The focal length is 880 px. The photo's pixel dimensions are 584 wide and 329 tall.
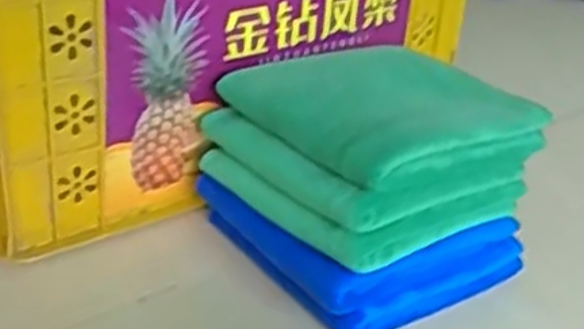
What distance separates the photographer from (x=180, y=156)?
68.8 cm

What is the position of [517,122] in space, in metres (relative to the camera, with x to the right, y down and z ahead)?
(0.152, -0.029, 0.606)

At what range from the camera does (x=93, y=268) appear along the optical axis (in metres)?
0.659

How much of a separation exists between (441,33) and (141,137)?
12.56 inches

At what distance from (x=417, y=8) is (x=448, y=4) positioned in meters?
0.050

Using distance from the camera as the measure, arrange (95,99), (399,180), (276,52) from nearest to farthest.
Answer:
(399,180) → (95,99) → (276,52)

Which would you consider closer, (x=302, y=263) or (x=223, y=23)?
(x=302, y=263)

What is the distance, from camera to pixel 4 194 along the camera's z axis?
630mm

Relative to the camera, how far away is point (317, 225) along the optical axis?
0.567m

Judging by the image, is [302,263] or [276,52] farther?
[276,52]

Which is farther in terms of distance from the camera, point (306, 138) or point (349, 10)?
point (349, 10)

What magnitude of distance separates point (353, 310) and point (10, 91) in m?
0.273

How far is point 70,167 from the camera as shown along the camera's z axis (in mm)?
633

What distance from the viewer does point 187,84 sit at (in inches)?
25.85

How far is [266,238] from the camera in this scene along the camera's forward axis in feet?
2.002

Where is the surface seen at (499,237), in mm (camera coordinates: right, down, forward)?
(148, 51, 643)

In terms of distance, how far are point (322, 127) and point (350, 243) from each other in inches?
2.93

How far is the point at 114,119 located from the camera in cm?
63.2

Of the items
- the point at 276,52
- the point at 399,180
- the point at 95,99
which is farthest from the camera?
the point at 276,52

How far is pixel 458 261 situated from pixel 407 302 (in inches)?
1.95

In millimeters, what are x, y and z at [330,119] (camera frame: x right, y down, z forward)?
(24, -29, 563)

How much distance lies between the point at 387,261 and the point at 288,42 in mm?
215
